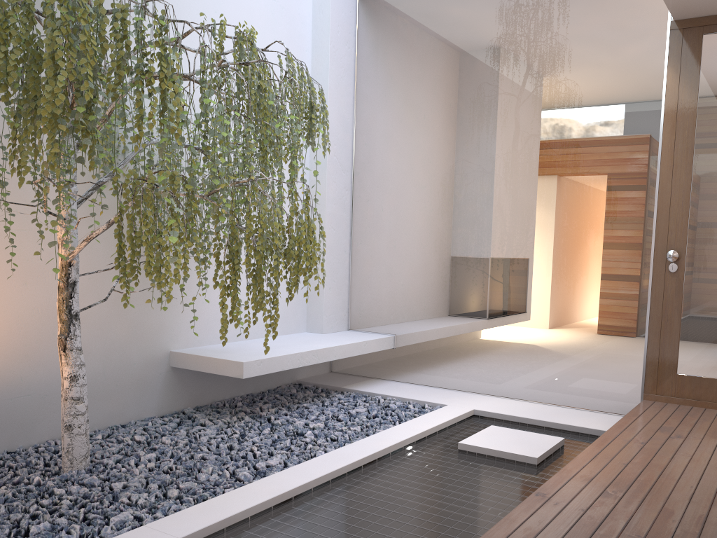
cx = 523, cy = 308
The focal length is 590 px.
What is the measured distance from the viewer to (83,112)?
6.88 feet

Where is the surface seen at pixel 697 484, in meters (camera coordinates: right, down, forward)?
(0.75, 0.75, 2.51)

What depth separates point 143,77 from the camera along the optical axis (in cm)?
207

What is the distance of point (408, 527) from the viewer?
243 cm

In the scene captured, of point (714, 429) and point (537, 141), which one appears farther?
point (537, 141)

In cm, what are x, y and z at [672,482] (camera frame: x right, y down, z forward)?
(65, 74, 252)

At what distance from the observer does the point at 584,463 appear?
2.72 m

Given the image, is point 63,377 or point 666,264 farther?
point 666,264

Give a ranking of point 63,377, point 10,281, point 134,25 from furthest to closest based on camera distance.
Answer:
point 10,281
point 63,377
point 134,25

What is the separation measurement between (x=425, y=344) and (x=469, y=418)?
0.93 m

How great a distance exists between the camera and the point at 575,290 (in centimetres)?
416

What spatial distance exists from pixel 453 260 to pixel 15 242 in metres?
2.58

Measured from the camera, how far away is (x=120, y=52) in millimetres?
1918

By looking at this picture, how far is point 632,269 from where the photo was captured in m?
3.97

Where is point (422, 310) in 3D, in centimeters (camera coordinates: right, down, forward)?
(-82, 1, 473)

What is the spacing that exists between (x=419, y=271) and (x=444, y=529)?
265cm

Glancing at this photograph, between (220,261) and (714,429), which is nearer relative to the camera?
(220,261)

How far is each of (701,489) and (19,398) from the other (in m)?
3.49

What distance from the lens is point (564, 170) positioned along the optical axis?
4.14 m

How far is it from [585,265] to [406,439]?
1675mm

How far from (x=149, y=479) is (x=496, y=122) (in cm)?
308

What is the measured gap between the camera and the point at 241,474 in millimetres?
2856

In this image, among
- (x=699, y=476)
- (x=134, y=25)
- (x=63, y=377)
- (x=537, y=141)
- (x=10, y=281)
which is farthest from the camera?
(x=537, y=141)
